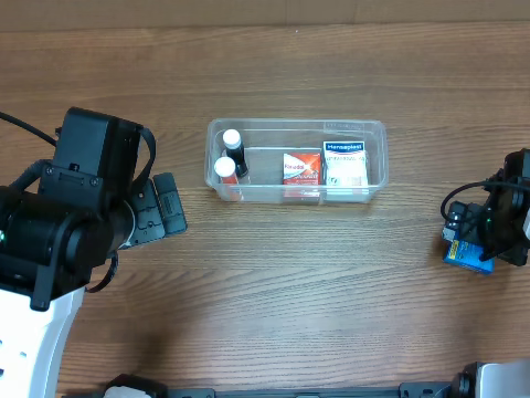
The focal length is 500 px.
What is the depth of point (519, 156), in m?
0.735
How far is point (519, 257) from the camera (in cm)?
80.2
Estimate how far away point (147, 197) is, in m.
0.520
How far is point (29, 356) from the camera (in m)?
0.343
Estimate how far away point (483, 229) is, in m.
0.786
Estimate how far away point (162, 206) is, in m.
0.541
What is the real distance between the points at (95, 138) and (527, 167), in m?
0.584
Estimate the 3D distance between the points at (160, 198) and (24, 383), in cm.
23.7
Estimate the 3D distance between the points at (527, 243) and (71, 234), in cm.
73.3
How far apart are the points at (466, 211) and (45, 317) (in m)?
0.664
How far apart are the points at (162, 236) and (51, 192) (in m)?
0.146
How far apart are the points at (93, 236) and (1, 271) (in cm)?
6.2
